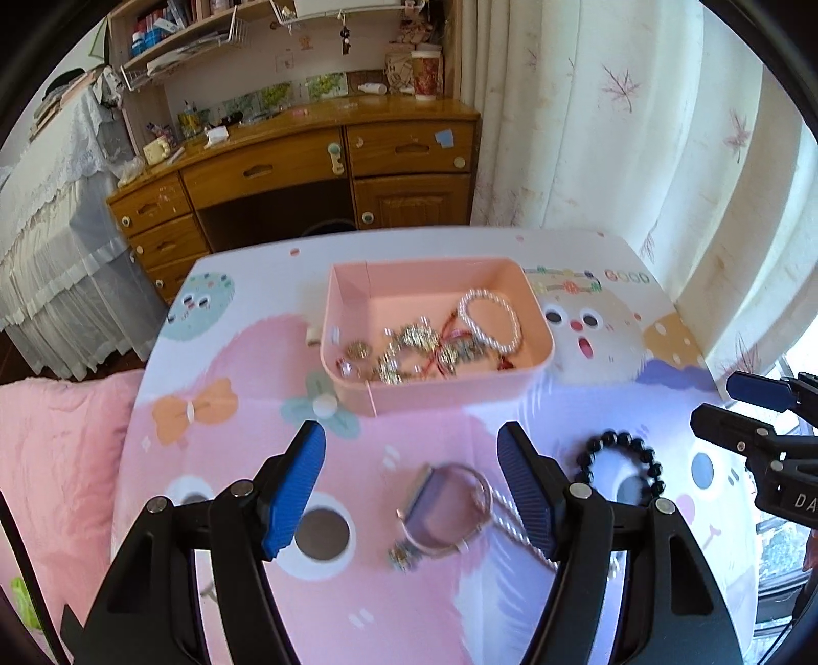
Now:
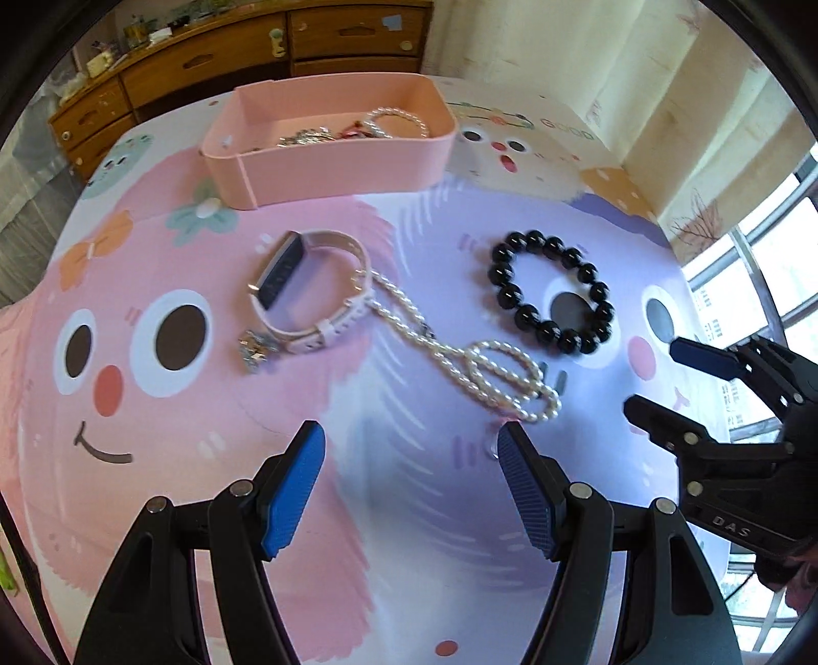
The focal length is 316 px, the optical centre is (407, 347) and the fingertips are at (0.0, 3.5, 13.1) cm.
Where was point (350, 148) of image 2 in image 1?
[465, 382]
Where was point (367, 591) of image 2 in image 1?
out of view
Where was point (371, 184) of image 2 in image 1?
[479, 398]
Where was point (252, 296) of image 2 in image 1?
[401, 521]
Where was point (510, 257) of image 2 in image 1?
[591, 461]
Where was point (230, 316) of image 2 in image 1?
[370, 523]
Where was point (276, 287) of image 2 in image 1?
[414, 505]
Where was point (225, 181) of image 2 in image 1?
[350, 398]
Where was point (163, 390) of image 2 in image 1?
[313, 575]
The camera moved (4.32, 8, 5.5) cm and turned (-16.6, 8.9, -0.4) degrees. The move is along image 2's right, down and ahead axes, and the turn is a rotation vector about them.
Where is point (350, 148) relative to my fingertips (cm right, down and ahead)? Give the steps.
Match in image 1: (465, 382)
Lens distortion: too large to triangulate
Depth by eye ≈ 15.9 cm
Right of the camera ≈ -3.4 cm
Down from the camera ≈ -11.9 cm
From the fingertips = (right, down, depth) - fingertips = (-3.4, -11.9, 15.9) - (0.0, 3.5, 13.1) = (-3.4, -15.4, 2.8) cm
Would closing now pinch that exact spot? no
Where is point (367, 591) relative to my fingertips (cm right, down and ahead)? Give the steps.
Match in image 1: out of view, so can't triangulate
Depth by eye ≈ 12.0 cm
Right of the camera ≈ -1.9 cm
Down from the camera ≈ 12.0 cm
From the fingertips = (right, down, depth) - fingertips = (-1.9, 12.0, 12.0) - (0.0, 3.5, 13.1) = (-1.9, 8.5, -1.1) cm
Would closing now pinch that exact spot? no
